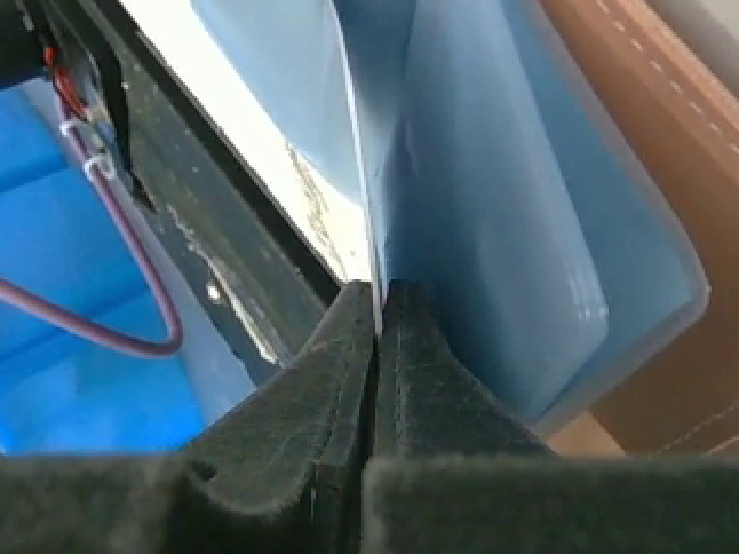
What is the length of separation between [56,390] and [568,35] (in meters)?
0.480

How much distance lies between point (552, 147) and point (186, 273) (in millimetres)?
337

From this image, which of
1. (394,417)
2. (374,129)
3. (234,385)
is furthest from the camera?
(234,385)

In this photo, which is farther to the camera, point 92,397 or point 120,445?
point 120,445

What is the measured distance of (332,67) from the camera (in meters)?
0.159

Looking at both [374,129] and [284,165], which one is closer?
[374,129]

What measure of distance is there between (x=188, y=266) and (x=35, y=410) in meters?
0.181

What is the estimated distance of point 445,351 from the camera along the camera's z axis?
10.9cm

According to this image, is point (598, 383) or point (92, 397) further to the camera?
point (92, 397)

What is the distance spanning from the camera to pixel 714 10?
0.091 meters

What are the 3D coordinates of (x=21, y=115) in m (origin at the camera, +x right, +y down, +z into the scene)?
(-0.252, -0.117, 0.657)

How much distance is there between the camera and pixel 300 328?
0.309 meters

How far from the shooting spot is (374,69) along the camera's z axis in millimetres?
144

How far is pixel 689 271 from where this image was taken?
0.098 metres

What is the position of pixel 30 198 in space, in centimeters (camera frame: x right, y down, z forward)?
(-21.5, -5.1, 58.2)

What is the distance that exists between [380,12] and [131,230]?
0.397 m

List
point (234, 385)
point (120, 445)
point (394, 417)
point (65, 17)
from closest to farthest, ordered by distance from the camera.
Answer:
1. point (394, 417)
2. point (65, 17)
3. point (234, 385)
4. point (120, 445)

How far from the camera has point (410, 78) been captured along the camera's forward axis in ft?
0.444

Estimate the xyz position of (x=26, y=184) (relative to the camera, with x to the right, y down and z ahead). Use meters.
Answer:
(-0.223, -0.061, 0.593)

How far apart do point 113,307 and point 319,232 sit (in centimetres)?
30.9

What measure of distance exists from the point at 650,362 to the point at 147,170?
31.8 cm

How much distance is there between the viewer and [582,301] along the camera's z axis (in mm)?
99

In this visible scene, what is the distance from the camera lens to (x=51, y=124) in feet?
2.094
